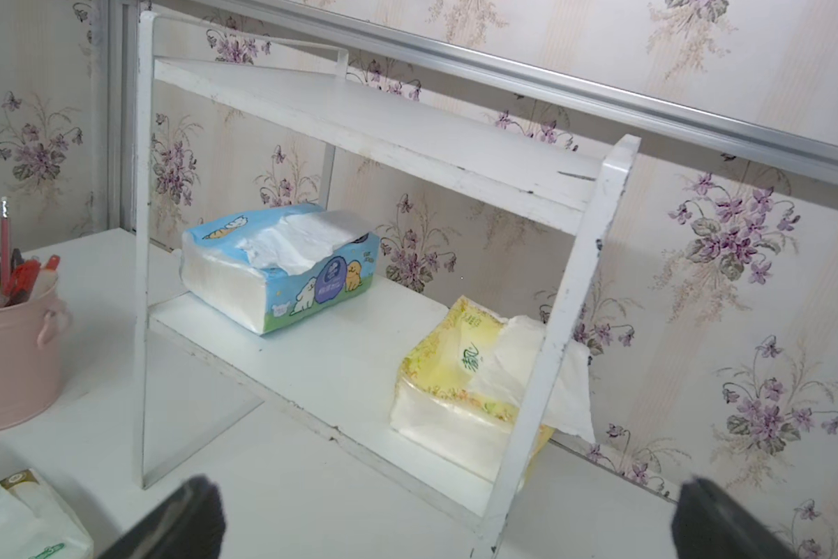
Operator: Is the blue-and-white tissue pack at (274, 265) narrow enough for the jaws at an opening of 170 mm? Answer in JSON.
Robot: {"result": true}
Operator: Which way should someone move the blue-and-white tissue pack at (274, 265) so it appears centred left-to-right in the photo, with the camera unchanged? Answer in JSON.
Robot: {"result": "right"}
